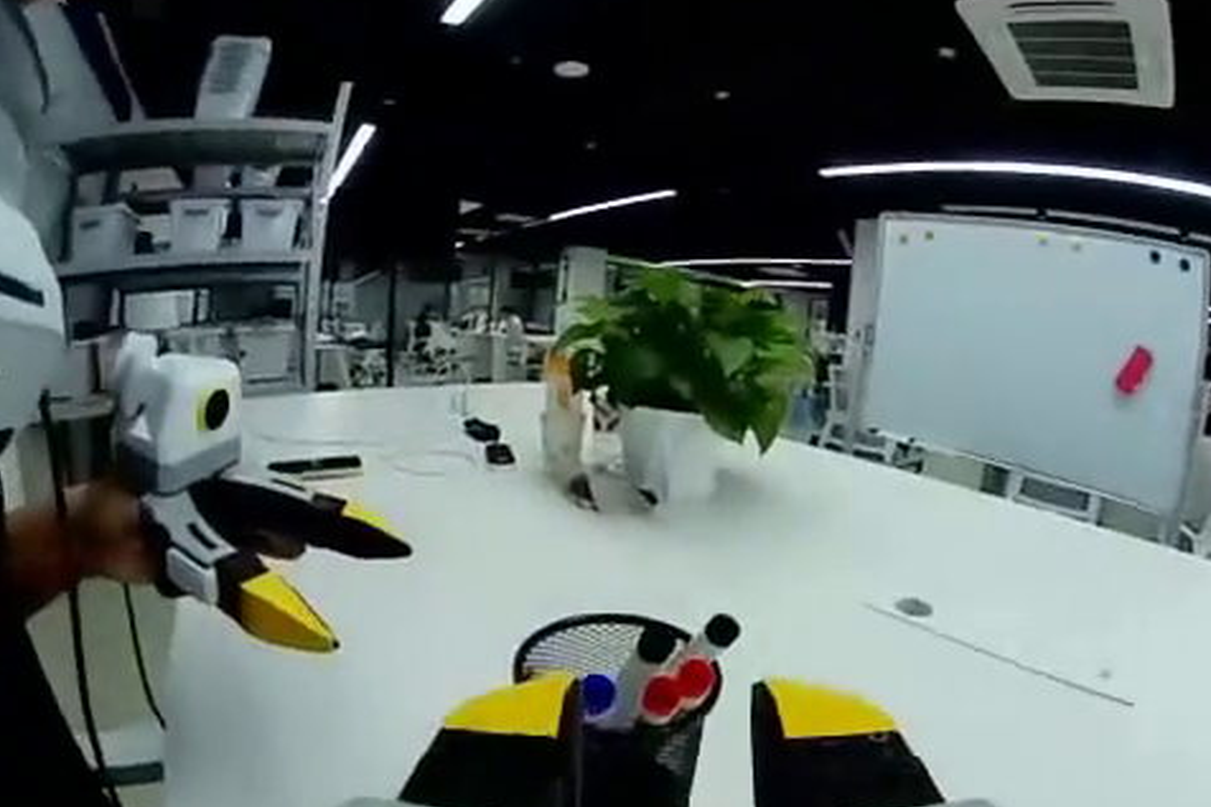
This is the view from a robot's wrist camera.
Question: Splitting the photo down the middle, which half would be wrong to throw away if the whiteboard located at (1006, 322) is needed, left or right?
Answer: right

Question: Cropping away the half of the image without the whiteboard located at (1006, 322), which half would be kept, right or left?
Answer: right

